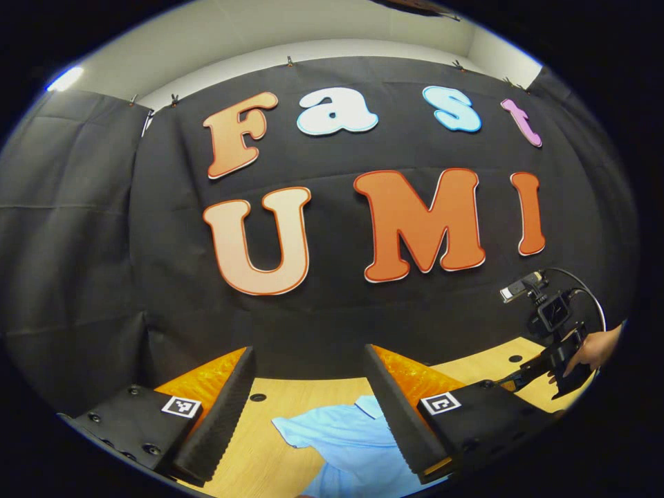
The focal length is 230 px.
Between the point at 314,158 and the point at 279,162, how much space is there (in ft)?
0.317

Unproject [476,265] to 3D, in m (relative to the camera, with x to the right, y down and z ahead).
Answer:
(0.415, 0.051, 0.531)

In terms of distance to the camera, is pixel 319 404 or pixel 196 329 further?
pixel 196 329

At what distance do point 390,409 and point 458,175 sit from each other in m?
0.629

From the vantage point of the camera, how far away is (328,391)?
0.567m

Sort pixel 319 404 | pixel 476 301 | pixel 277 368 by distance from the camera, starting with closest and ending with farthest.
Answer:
pixel 319 404 → pixel 476 301 → pixel 277 368

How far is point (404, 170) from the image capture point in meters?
0.527

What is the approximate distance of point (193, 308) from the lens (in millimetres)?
594

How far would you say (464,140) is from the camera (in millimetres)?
502

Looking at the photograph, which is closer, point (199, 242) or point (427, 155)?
point (427, 155)

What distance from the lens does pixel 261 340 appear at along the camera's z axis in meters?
0.623

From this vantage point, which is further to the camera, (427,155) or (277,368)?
(277,368)

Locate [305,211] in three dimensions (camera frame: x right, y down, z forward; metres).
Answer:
(-0.067, -0.107, 0.553)

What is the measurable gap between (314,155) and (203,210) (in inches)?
14.98

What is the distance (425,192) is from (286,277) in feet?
1.467

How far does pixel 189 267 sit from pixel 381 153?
2.241 feet

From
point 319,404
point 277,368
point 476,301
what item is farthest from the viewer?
point 277,368

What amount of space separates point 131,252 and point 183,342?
42.8 centimetres

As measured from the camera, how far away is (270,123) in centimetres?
53.6

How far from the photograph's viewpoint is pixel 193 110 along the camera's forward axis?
1.829ft

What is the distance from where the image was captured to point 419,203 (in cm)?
52.9

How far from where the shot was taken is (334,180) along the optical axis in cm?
53.9

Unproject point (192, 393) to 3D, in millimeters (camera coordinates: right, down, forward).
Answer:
(-66, 81, 69)
